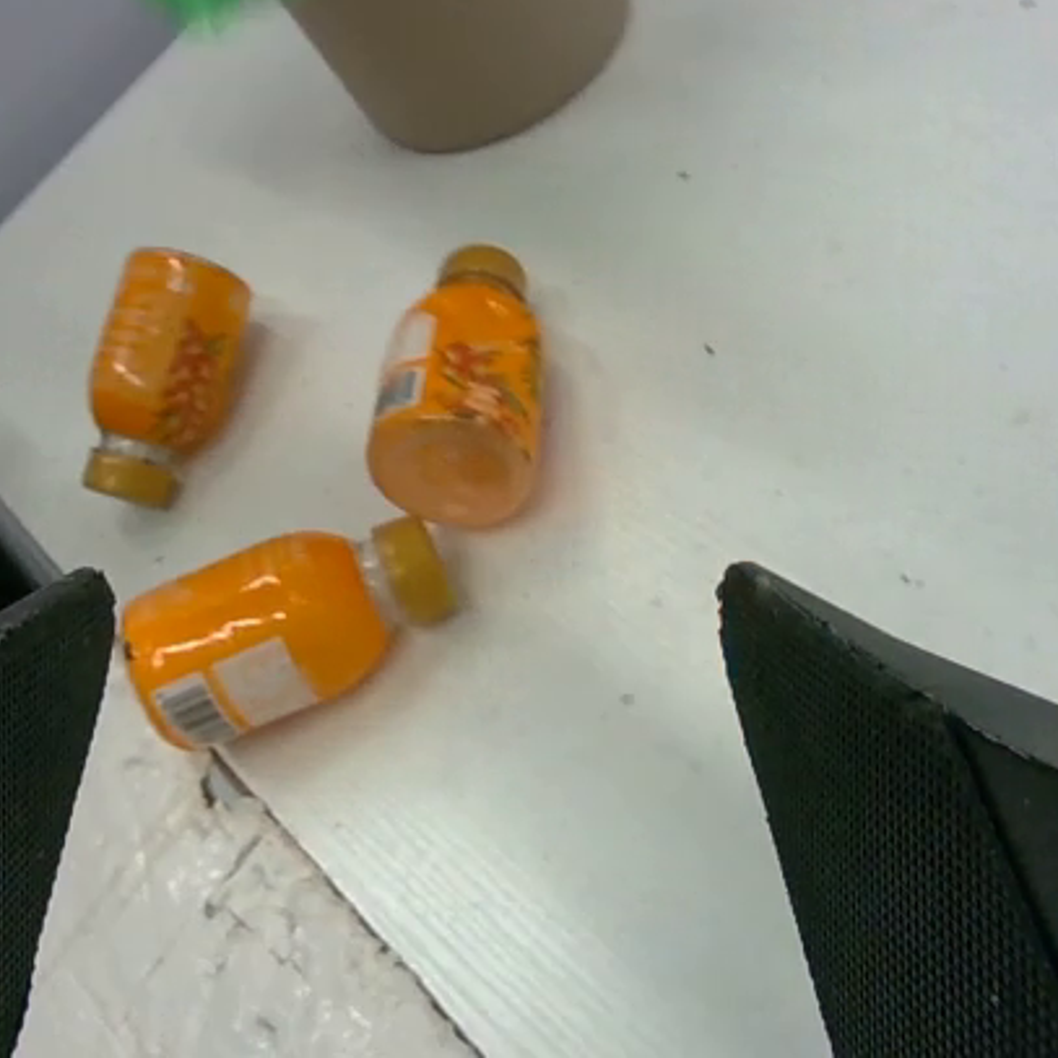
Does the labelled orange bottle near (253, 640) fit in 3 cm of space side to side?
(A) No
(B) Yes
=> A
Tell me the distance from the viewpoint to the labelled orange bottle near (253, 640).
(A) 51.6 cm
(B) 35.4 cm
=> B
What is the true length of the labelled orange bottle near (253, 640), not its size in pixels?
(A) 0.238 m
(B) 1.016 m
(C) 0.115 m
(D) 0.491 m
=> C
